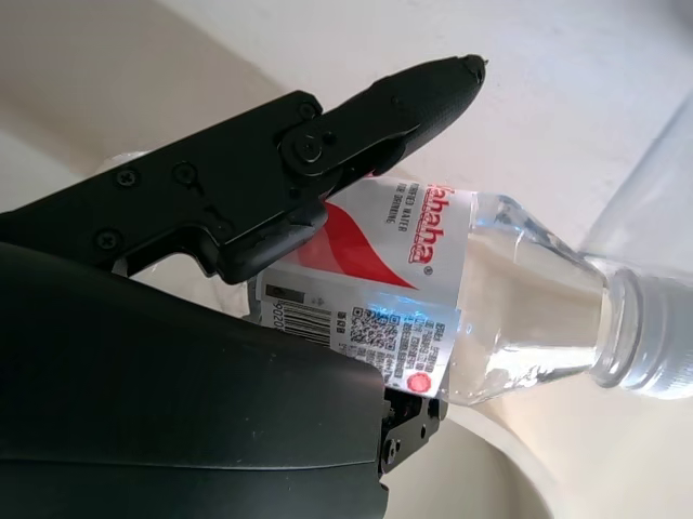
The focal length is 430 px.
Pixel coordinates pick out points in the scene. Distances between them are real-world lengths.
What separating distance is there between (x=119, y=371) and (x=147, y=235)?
2.7cm

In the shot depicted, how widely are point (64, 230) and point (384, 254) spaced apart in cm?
5.9

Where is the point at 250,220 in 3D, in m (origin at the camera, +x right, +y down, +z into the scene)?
(-0.019, -0.007, 0.077)

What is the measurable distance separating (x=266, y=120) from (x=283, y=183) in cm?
1.3

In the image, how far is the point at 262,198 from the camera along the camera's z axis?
0.08 meters

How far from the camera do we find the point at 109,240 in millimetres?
68

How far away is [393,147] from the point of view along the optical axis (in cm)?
9.3

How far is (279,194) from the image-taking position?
8.0 centimetres

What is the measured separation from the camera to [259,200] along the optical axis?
0.08 m

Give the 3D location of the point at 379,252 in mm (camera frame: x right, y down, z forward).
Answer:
(5, -2, 93)

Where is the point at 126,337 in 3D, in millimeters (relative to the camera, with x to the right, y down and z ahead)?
(-29, 10, 53)

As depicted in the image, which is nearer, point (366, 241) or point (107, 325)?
point (107, 325)

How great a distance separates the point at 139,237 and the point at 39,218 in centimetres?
1.4

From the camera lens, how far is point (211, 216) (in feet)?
0.24

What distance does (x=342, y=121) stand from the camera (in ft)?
0.28

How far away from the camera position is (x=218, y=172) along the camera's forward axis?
0.251 feet

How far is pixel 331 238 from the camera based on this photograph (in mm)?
95

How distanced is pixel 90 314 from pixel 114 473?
0.02 metres

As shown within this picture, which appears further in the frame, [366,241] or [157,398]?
[366,241]
